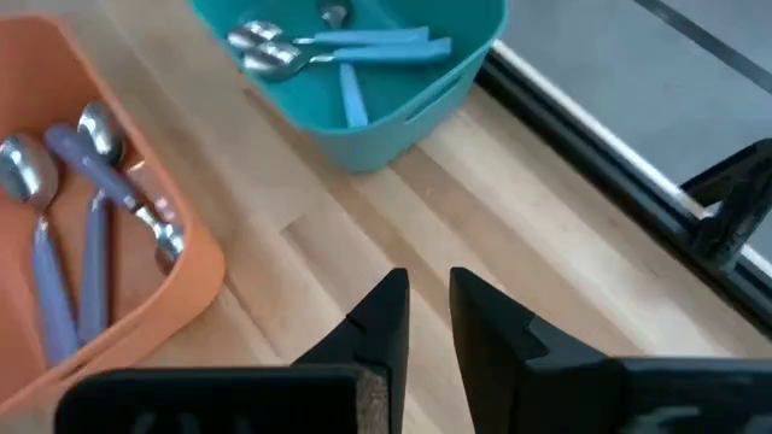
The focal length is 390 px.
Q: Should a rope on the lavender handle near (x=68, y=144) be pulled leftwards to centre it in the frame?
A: no
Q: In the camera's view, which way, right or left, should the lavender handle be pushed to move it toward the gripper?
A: right
